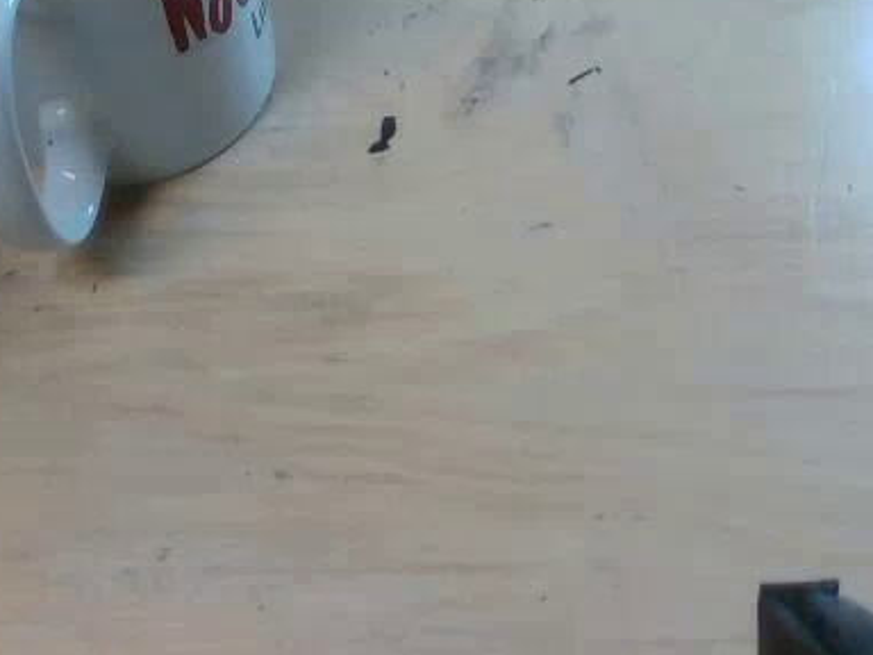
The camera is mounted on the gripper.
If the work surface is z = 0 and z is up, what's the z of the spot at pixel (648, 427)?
Around 0.000 m
